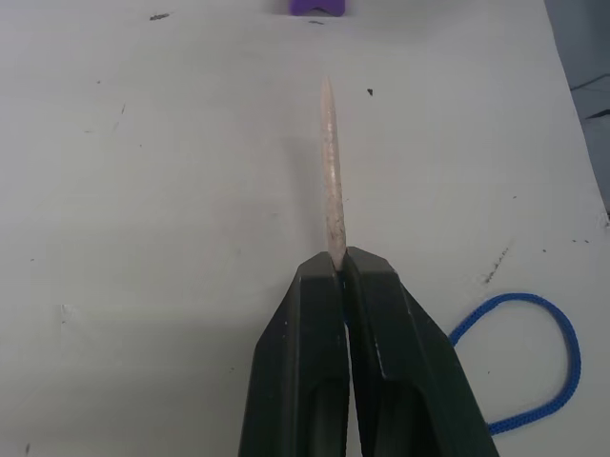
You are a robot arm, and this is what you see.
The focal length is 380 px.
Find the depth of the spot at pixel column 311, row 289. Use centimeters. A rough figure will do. 7cm
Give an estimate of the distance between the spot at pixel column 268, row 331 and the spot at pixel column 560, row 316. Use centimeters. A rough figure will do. 9cm
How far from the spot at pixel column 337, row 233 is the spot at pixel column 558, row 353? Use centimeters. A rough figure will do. 7cm
